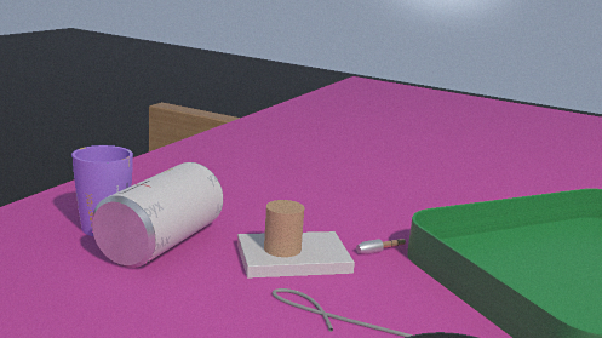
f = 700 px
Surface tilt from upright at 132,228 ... 0 deg
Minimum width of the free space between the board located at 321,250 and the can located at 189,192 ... 3.2cm
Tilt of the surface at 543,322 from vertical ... 0 deg
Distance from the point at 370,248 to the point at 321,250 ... 5.1cm
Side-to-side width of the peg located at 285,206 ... 3.5cm
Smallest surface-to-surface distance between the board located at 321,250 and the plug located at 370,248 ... 1.4cm
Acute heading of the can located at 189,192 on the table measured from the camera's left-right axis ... 66 deg
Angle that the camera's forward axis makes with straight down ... 72 deg
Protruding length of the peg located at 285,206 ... 4.2cm
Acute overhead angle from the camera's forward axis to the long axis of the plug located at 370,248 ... 61 deg
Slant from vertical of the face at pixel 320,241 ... 90 deg
